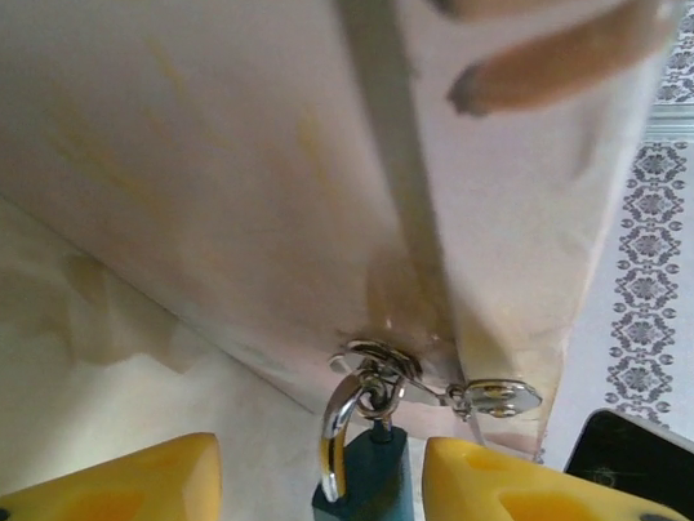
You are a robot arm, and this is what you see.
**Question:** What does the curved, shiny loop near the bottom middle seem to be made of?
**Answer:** It seems to be made of shiny, silver-coloured metal.

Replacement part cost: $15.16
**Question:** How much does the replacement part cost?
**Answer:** $15.16

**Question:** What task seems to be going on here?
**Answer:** The gripper seems to be working on locking or unlocking a latch on a pale box or cabinet.

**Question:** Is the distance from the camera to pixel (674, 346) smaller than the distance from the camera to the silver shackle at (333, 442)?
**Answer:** no

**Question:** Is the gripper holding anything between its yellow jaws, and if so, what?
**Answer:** Nothing clearly gripped; jaws are open

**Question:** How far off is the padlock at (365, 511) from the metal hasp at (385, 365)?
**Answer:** approximately 25 mm

